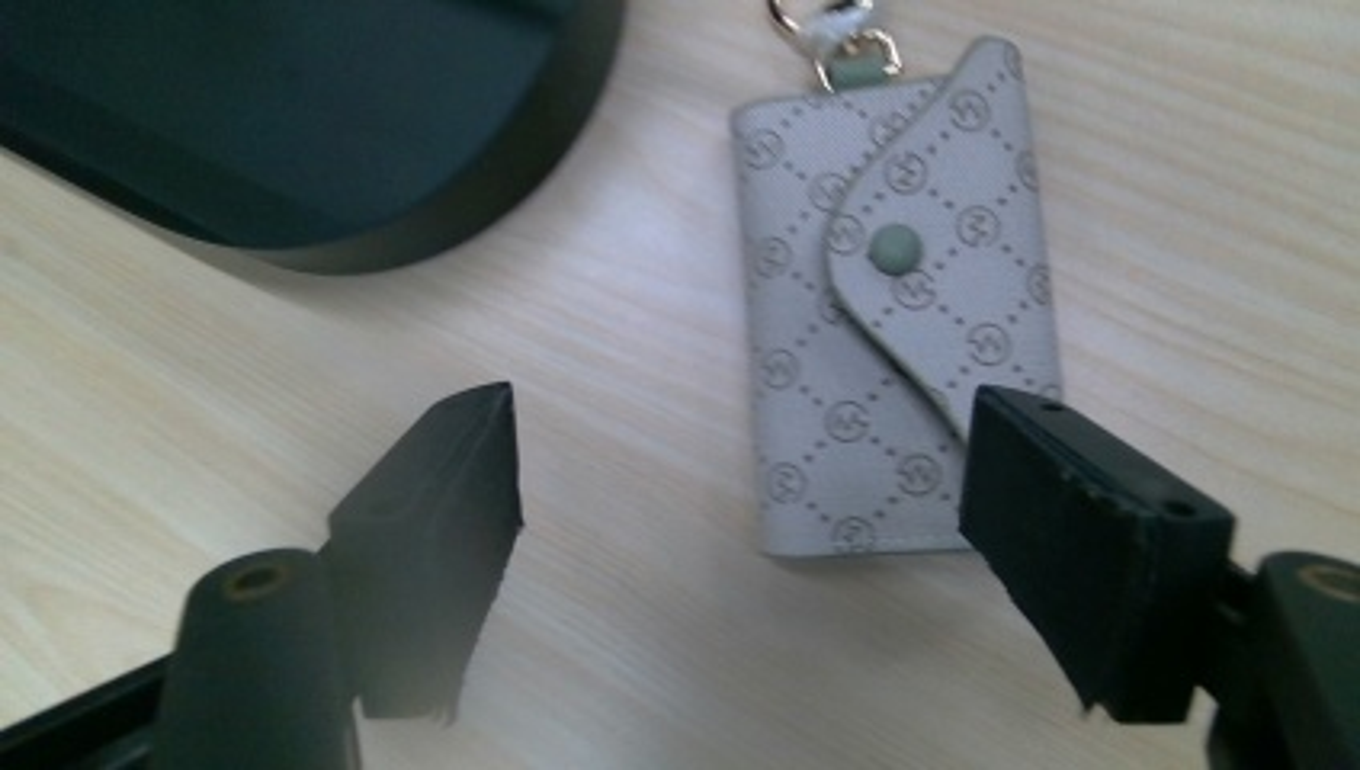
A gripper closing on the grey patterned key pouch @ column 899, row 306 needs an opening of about 6 cm.
